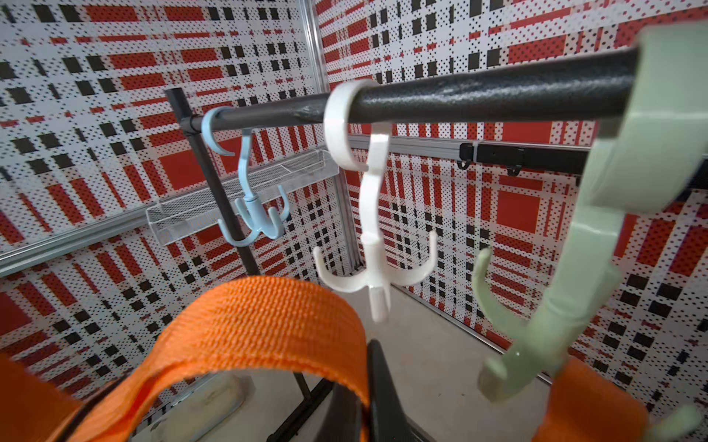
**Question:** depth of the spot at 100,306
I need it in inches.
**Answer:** approx. 20.7 inches

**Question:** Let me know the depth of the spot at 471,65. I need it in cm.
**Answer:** approx. 41.0 centimetres

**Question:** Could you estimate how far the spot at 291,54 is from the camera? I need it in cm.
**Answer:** approx. 65.0 centimetres

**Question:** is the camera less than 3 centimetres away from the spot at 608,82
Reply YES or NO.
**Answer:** NO

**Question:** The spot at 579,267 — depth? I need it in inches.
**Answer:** approx. 3.7 inches

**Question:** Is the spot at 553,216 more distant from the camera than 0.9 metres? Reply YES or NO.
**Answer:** NO

